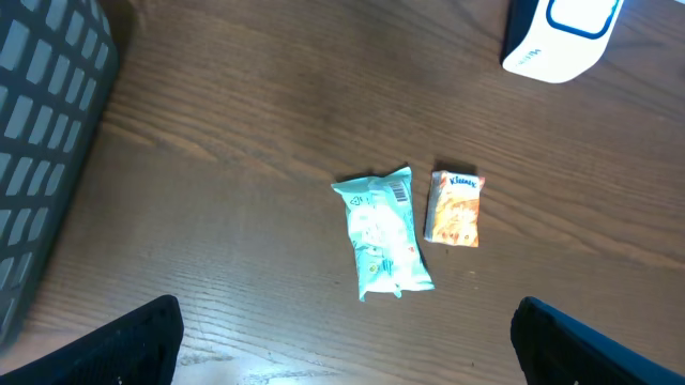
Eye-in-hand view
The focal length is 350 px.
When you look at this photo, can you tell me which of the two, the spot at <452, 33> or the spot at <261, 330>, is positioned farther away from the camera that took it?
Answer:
The spot at <452, 33>.
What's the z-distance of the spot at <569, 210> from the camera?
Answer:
40.9 centimetres.
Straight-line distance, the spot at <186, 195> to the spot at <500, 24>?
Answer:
39.7 centimetres.
